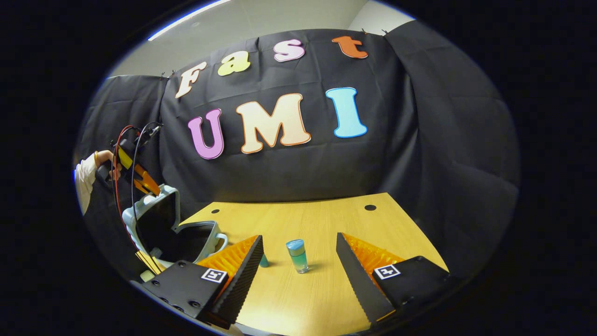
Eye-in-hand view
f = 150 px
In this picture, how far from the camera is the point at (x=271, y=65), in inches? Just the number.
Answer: 27.0
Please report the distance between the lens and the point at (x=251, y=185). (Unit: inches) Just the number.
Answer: 33.3
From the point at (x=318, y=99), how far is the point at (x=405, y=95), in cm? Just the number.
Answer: 54.4
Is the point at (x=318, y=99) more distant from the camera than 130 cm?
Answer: No.
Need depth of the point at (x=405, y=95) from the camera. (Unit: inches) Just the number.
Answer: 23.6
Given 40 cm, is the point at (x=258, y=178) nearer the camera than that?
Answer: No.
